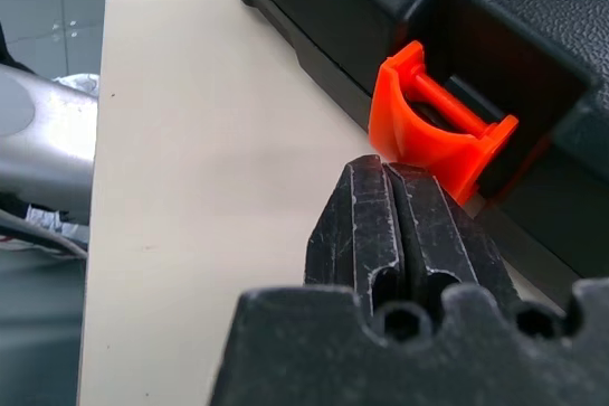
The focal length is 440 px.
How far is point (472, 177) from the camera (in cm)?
9.4
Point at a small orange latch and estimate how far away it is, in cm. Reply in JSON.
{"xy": [455, 157], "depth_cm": 9.2}
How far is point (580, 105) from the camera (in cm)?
8.2
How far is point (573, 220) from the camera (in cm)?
8.8
